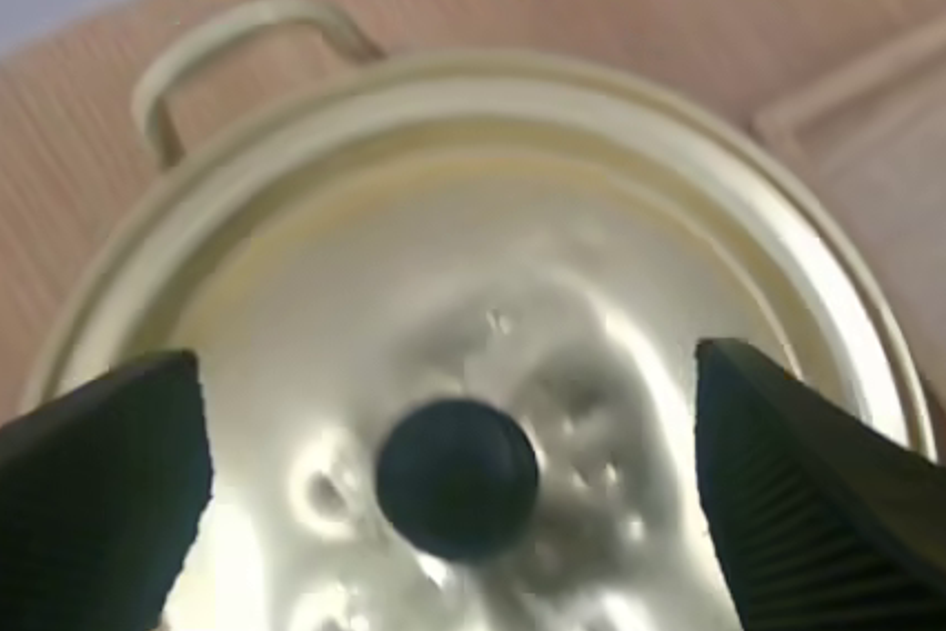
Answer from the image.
**If the image is covered over from the bottom upward, is the lid at 443,278 hidden before the small black knob at 458,469?**
no

**Which of the lid at 443,278 or the small black knob at 458,469 would a wiper moving upward from the image's bottom border reach sooner?**
the small black knob

